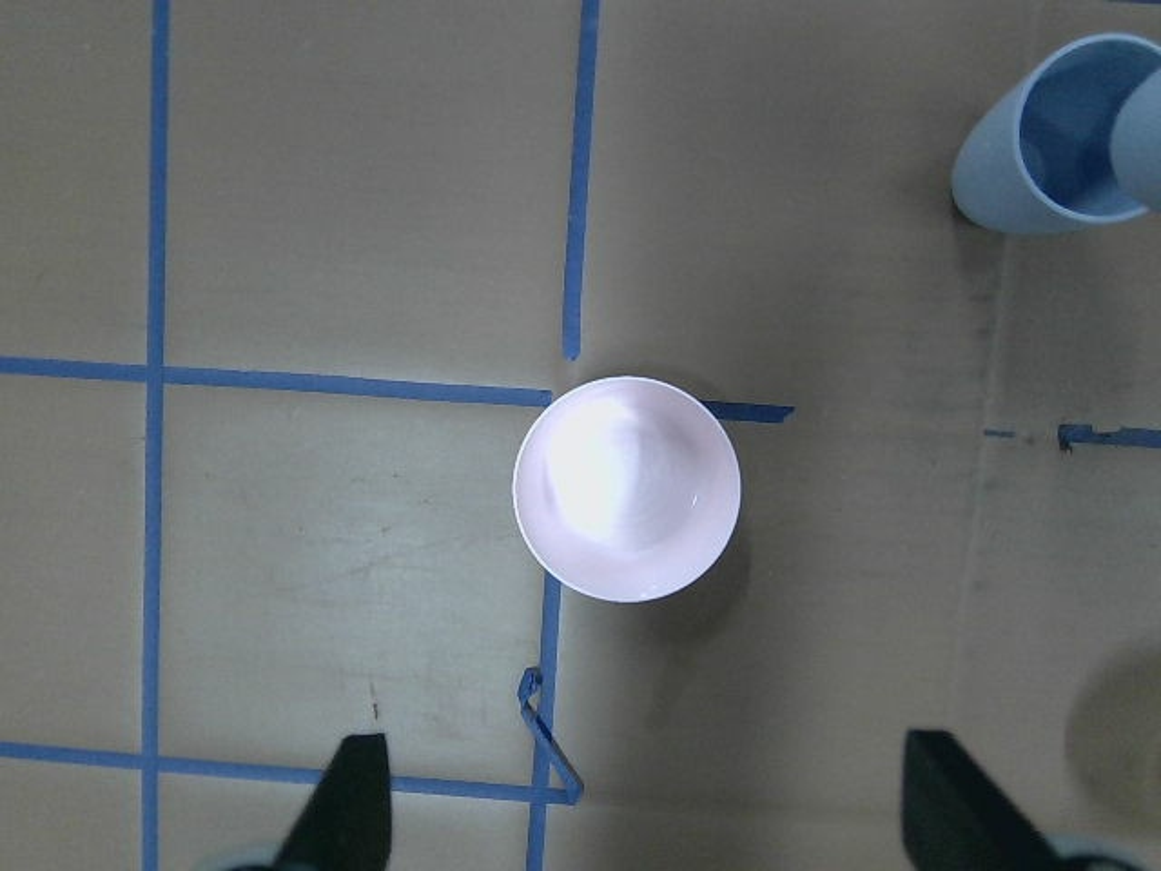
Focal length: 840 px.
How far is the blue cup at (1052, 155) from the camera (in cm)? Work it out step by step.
Real size ~ 7.8 cm
Edges: (1045, 232), (1064, 46)
Size in the image = sqrt((1064 - 1045)**2 + (232 - 46)**2) = 187 px
Depth = focal length * real size / size in the image = 840 * 7.8 / 187 = 35.0 cm
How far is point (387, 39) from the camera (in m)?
0.46
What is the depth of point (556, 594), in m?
0.49
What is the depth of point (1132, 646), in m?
0.48
